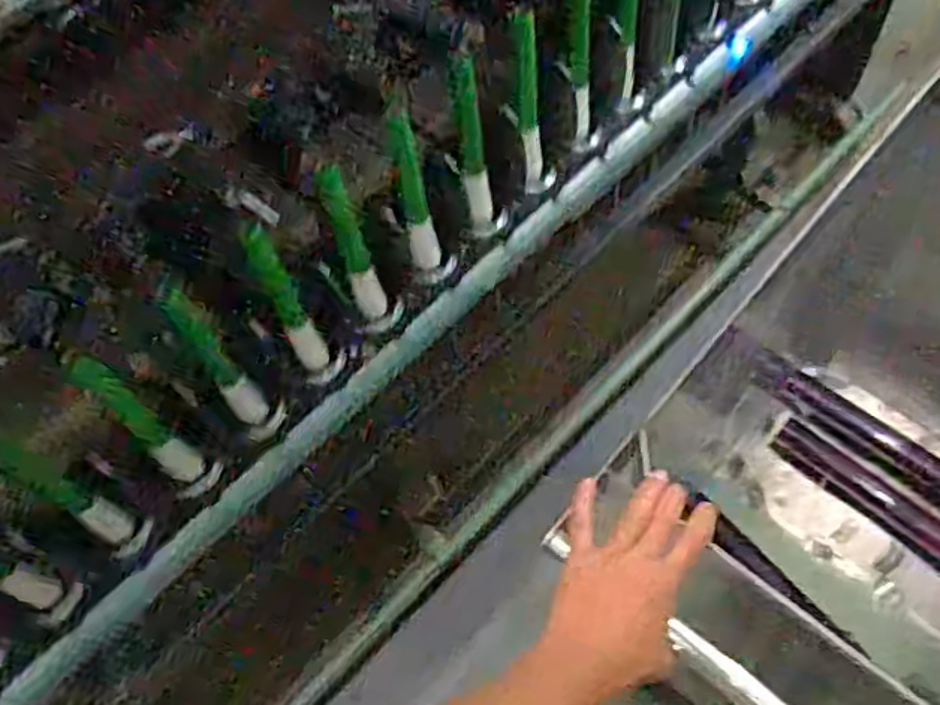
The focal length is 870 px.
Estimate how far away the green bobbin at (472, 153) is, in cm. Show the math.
Endpoints: (458, 51), (483, 235)
Physical size ≈ 16.5 cm
Apparent size = √((483 - 458)² + (235 - 51)²) = 186 px
Distance from the camera = focal length · physical size / apparent size = 870 · 16.5 / 186 = 77.2 cm
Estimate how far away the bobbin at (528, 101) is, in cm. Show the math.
Endpoints: (524, 10), (532, 192)
Physical size ≈ 16.6 cm
Apparent size = √((532 - 524)² + (192 - 10)²) = 182 px
Distance from the camera = focal length · physical size / apparent size = 870 · 16.6 / 182 = 79.4 cm
